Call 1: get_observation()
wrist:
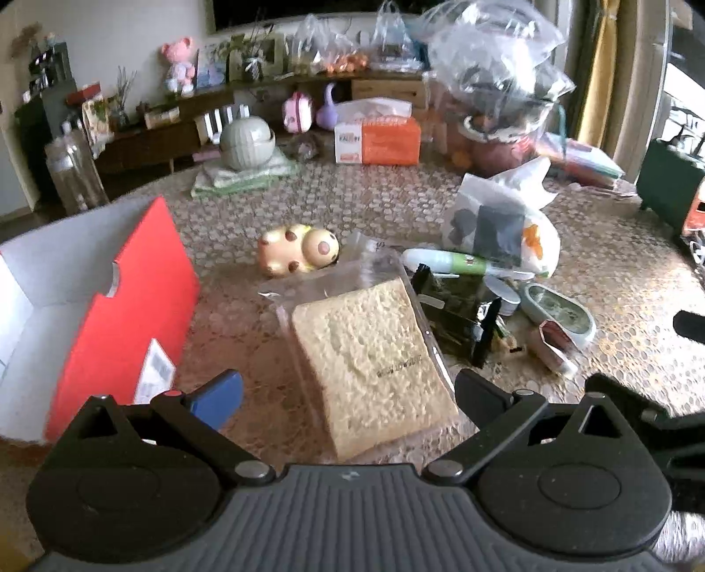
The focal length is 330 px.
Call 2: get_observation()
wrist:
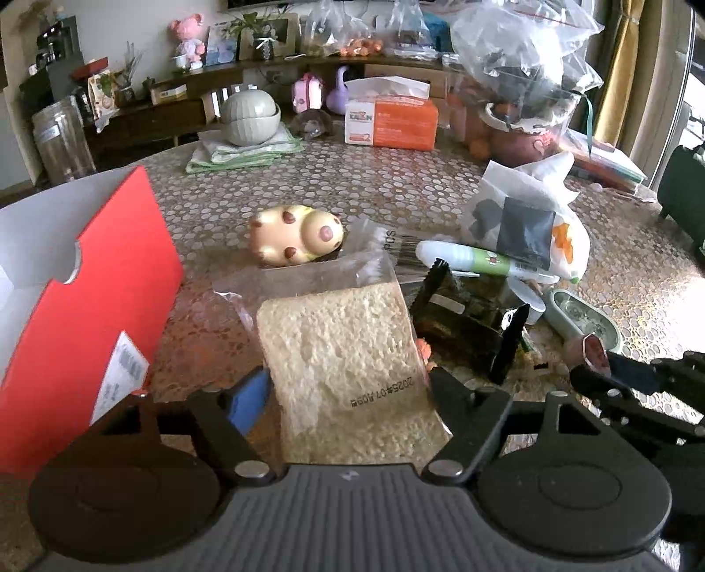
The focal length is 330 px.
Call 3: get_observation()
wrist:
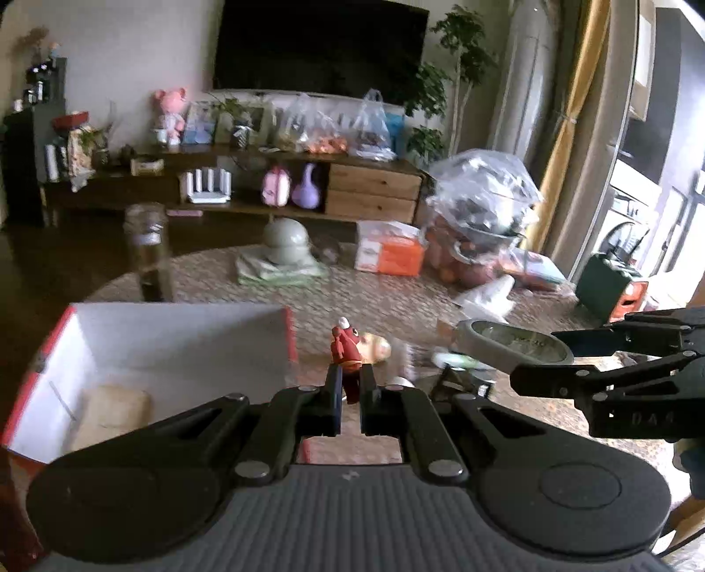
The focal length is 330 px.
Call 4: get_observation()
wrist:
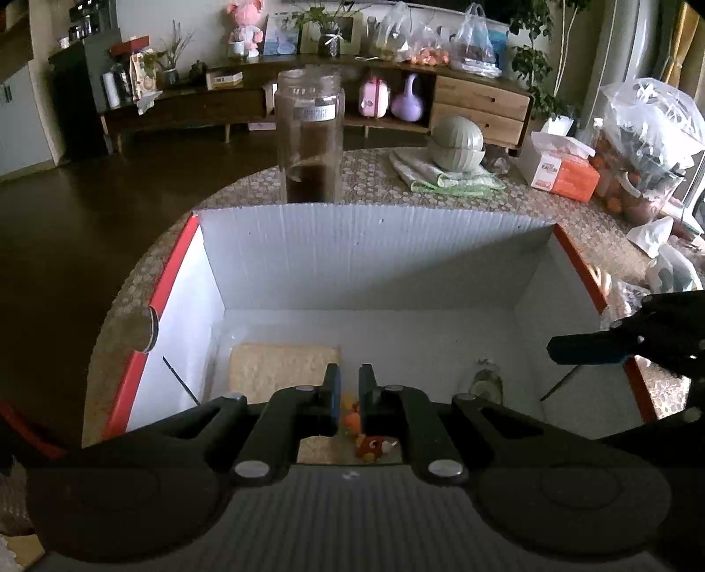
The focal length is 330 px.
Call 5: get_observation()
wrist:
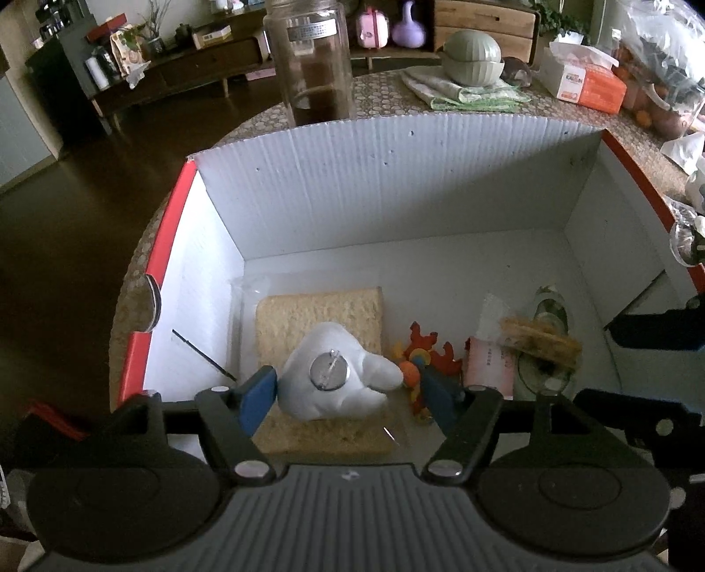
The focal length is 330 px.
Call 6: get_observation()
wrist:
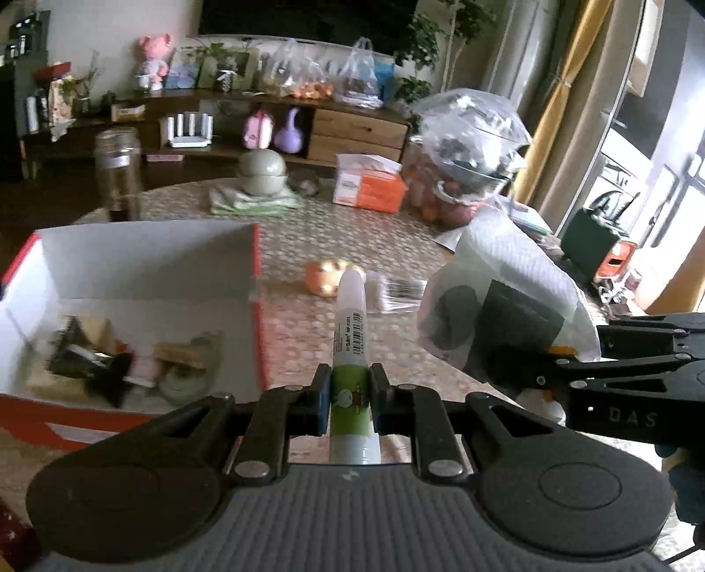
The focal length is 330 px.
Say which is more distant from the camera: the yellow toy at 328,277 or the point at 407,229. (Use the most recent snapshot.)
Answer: The point at 407,229.
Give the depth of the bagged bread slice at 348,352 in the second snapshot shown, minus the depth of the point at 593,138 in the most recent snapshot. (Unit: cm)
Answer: -111.7 cm.
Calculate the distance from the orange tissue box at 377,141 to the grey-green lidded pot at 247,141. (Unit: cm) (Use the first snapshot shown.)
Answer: About 19.8 cm.
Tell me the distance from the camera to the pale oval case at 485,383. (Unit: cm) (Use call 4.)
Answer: About 23.0 cm.
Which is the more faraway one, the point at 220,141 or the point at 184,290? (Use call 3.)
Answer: The point at 220,141.
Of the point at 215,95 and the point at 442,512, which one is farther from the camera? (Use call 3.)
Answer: The point at 215,95.
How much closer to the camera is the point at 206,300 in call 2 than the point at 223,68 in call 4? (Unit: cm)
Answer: 112.1 cm.
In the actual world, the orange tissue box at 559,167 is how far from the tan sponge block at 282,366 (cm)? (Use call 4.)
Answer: About 52.5 cm.
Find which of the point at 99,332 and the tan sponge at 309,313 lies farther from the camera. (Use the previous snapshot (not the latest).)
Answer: The point at 99,332.
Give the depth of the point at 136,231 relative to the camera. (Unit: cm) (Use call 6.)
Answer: About 29.3 cm.
